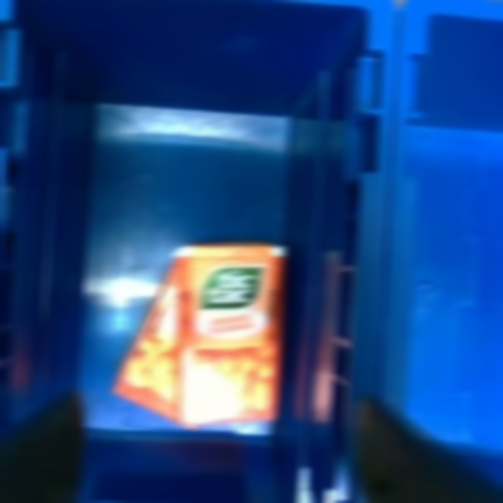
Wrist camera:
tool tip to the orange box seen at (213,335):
54 mm
